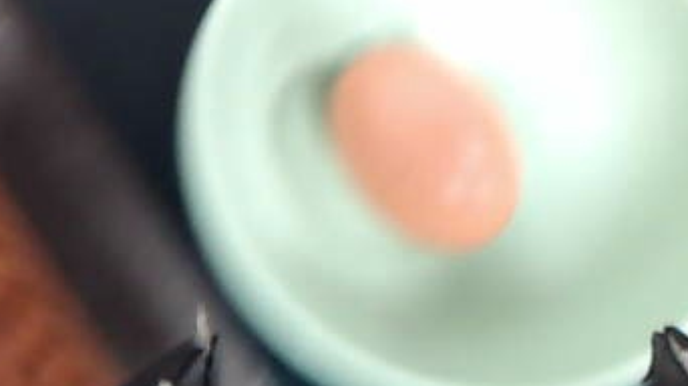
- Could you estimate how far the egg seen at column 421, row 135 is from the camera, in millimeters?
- I'd say 268 millimeters.
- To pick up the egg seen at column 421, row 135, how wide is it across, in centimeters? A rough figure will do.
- Somewhere near 6 centimeters.
